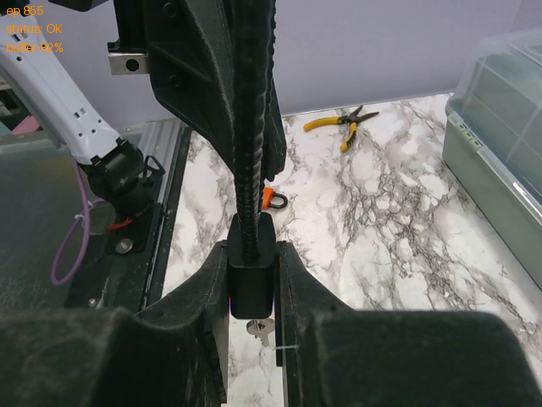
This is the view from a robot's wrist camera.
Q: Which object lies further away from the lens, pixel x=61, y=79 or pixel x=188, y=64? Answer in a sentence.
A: I think pixel x=61, y=79.
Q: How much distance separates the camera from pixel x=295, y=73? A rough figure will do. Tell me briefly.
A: Around 74 cm.
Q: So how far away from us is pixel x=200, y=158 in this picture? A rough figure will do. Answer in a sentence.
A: Its depth is about 70 cm.
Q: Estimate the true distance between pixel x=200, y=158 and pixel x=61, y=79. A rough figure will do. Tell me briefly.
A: approx 30 cm
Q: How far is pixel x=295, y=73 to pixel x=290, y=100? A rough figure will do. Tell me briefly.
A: Around 7 cm.
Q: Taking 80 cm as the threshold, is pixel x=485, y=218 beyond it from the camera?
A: no
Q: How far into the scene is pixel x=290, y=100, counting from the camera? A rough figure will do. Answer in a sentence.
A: Pixel x=290, y=100 sits about 78 cm away.
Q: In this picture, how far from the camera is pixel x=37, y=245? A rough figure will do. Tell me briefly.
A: About 59 cm.
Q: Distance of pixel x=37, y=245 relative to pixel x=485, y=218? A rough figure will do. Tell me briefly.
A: About 76 cm, straight-line.
